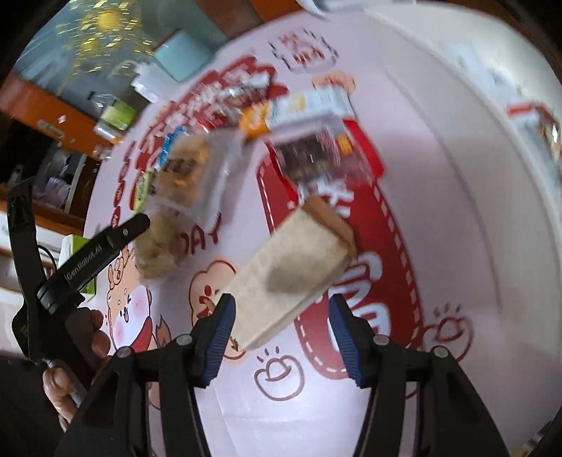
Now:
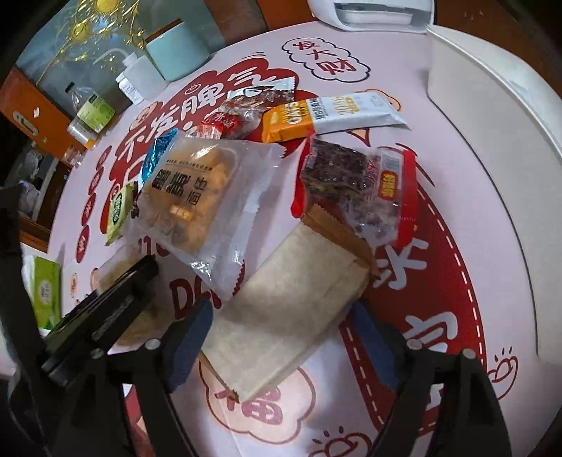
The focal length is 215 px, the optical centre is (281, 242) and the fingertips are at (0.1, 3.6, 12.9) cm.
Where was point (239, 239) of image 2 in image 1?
[215, 193]
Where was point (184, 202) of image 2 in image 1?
[182, 176]
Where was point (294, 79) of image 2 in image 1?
[270, 76]
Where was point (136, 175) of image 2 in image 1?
[155, 164]
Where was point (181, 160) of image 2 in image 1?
[181, 151]
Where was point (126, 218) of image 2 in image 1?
[147, 195]
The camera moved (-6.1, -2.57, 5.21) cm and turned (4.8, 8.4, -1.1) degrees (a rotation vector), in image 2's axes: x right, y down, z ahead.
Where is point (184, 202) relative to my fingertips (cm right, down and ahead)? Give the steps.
Match in image 1: (182, 176)
Lens distortion: too large to triangulate
Depth: about 12.4 cm
Right of the camera: about -6.1 cm
Down from the camera: about -2.5 cm
Offset = (right, down, depth) - fingertips = (-6.1, -2.5, 12.4) - (0.1, 3.6, 12.9) = (-6.2, -6.1, -0.5) cm
If I closed now, would that point be between the fingertips? no
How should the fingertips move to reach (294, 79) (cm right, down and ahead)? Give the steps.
Match in image 1: (270, 76)
Lens distortion: too large to triangulate
Depth: about 19.3 cm
Right of the camera: about 1.4 cm
Down from the camera: about -18.5 cm
Offset = (right, down, depth) - fingertips = (1.4, -18.5, 19.3) - (0.1, 3.6, 12.9) = (1.3, -22.1, 6.4) cm
If I closed now, would that point be between the fingertips? no
